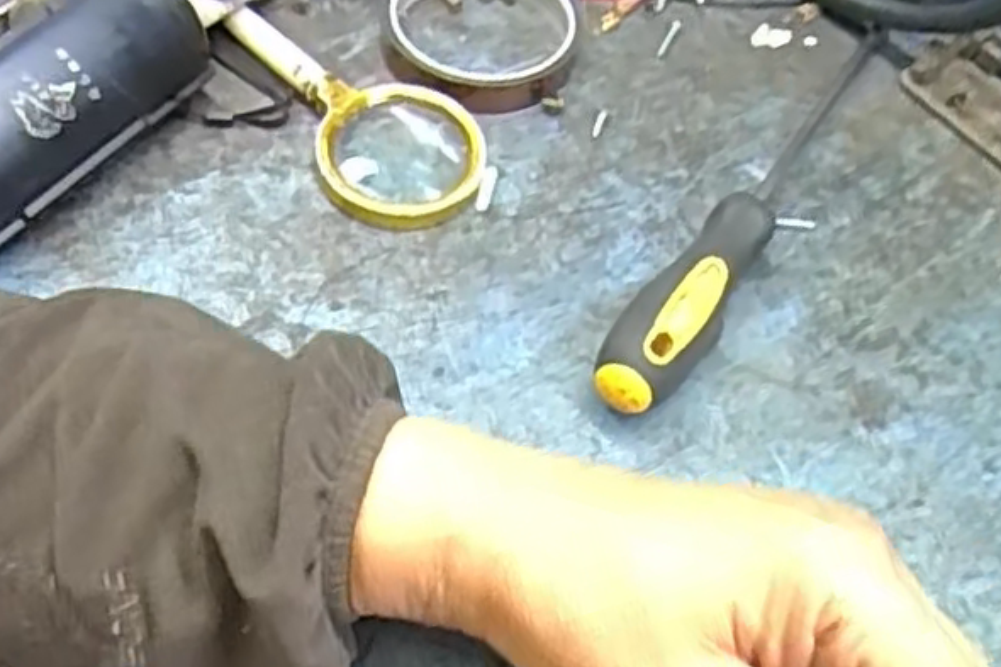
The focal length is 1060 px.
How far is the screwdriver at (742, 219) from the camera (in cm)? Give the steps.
Opposite edges: (883, 41), (592, 385)
Actual size across the line of sight: about 17.9 cm
Apparent size = sqrt((883 - 592)^2 + (385 - 41)^2) = 451 px
Depth = focal length * actual size / apparent size = 1060 * 17.9 / 451 = 42.1 cm
